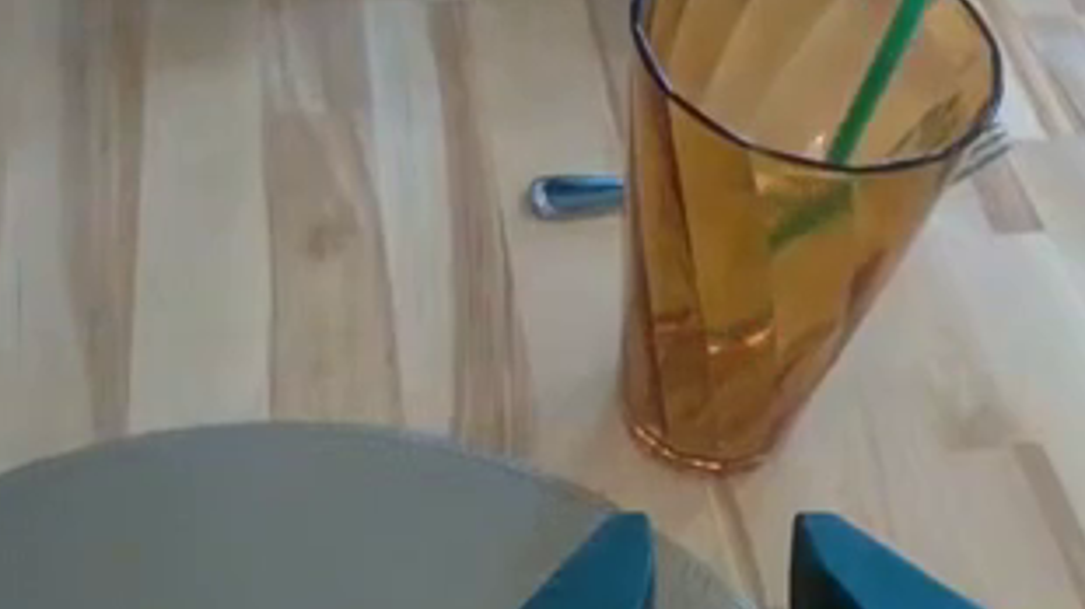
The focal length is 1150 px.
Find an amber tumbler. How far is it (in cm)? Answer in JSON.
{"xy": [792, 187], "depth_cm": 25.7}
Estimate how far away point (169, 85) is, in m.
0.453
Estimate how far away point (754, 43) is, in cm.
31.6
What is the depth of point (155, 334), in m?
0.386
